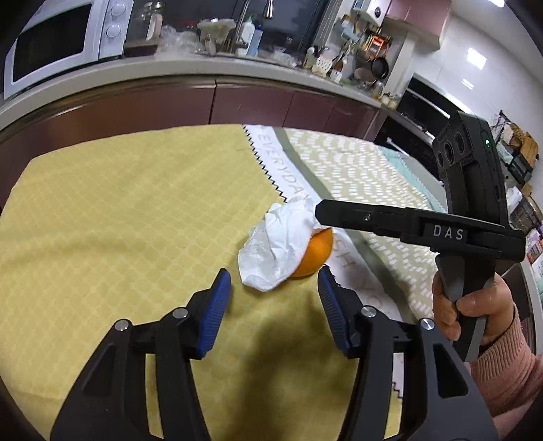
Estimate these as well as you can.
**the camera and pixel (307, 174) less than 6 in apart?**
no

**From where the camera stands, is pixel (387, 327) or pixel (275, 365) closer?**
pixel (387, 327)

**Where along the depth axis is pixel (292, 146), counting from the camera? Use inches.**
12.4

